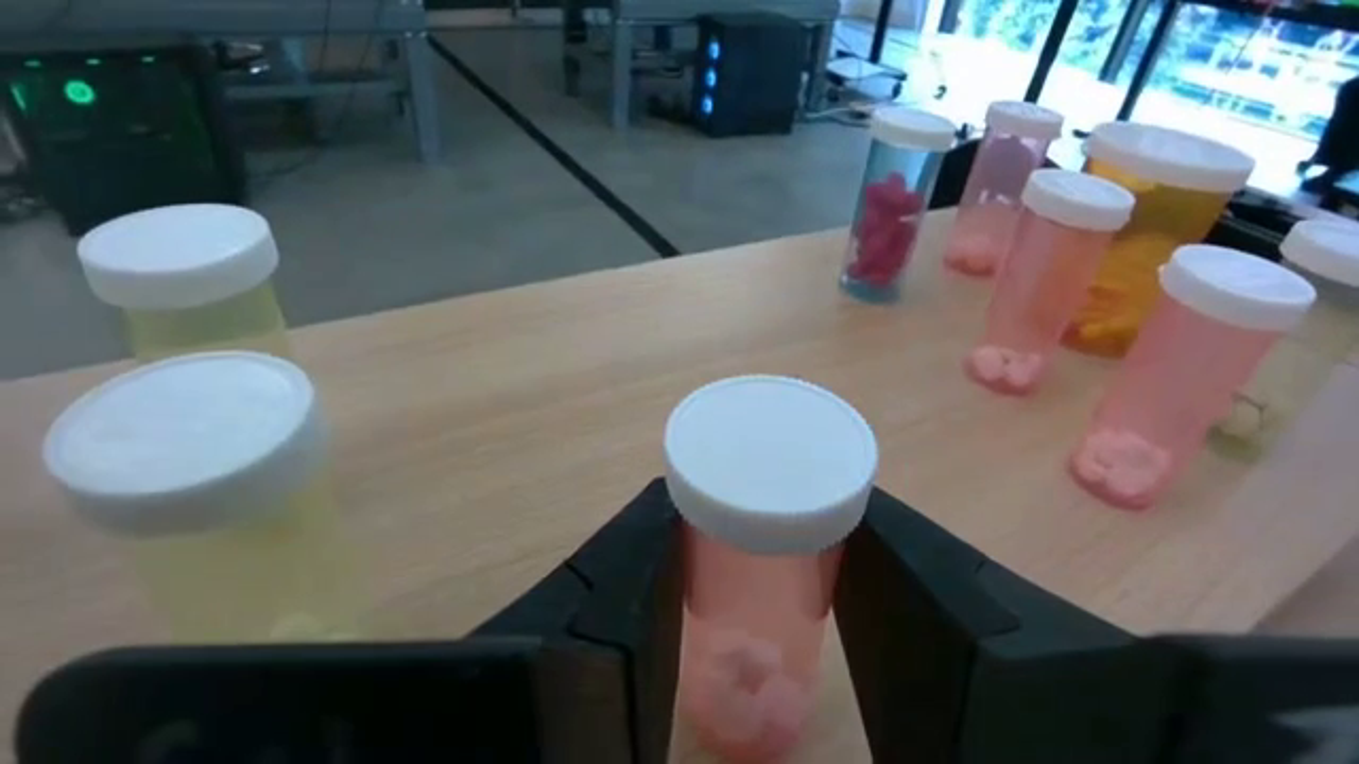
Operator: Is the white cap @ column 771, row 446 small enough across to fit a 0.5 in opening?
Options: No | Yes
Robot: No
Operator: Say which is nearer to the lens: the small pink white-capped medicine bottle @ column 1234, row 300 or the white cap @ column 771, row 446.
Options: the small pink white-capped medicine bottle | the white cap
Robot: the white cap
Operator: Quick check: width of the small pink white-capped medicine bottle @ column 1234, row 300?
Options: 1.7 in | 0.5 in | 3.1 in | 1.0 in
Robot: 1.0 in
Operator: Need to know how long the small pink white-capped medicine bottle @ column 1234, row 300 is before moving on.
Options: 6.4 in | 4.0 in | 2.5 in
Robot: 2.5 in
